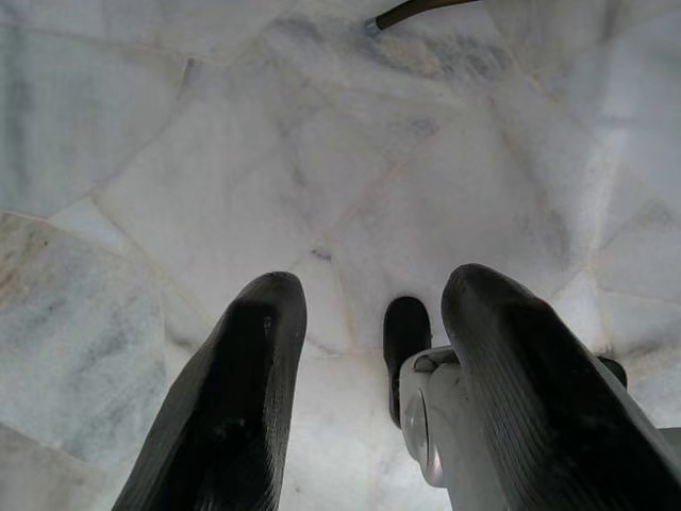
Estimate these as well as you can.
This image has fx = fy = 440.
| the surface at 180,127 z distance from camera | 73.3 cm |
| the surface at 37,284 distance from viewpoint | 72.6 cm |
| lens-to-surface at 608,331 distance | 67.2 cm |
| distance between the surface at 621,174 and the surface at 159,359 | 80.3 cm |
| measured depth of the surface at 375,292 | 69.1 cm |
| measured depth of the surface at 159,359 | 70.3 cm |
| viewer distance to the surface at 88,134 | 74.6 cm |
